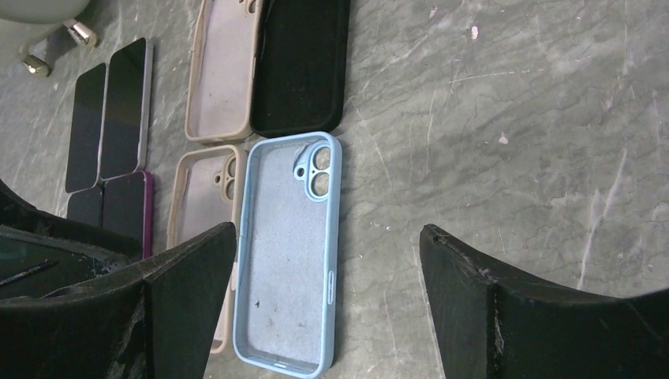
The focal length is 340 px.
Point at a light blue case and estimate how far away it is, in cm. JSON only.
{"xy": [289, 224], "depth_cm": 23.3}
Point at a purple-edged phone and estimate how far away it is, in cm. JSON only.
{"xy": [128, 189], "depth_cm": 32.1}
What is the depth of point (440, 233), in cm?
12.7
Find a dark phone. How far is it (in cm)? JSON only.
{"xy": [89, 90], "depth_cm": 39.2}
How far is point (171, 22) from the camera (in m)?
0.351
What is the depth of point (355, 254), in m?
0.210
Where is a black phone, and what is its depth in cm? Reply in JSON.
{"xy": [128, 87], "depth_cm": 35.1}
